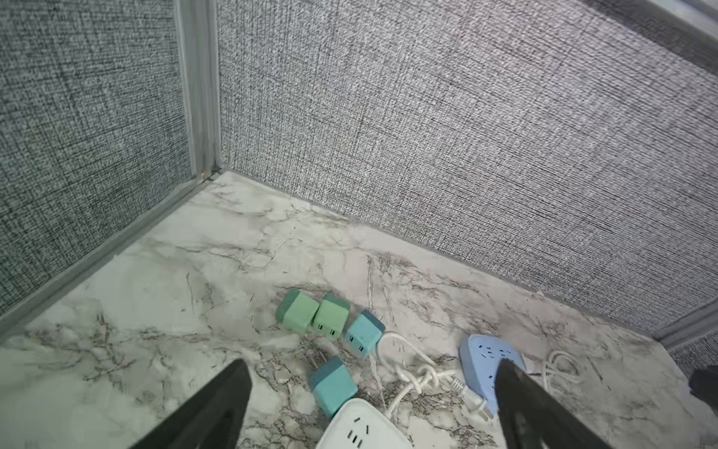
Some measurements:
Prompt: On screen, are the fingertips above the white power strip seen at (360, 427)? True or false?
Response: True.

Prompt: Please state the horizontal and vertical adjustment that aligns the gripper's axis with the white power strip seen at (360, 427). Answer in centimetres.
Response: The gripper should go 0.7cm left and 19.7cm down.

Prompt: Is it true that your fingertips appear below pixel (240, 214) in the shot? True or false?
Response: True.

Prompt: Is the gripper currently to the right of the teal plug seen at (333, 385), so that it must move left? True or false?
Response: True

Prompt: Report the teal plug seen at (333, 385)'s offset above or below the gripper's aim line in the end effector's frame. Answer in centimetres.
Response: It's 18.4cm down.

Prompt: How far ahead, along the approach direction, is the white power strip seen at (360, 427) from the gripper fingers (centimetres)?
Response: I'd say 8.0cm.

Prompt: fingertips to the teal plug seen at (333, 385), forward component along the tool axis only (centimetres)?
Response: About 11.3cm along the axis.

